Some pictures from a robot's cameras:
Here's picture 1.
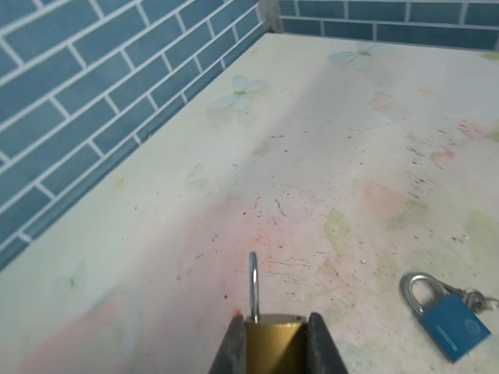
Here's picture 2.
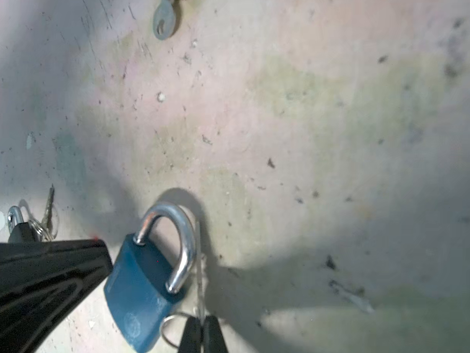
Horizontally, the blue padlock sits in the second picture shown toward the left.
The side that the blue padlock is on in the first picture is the right.
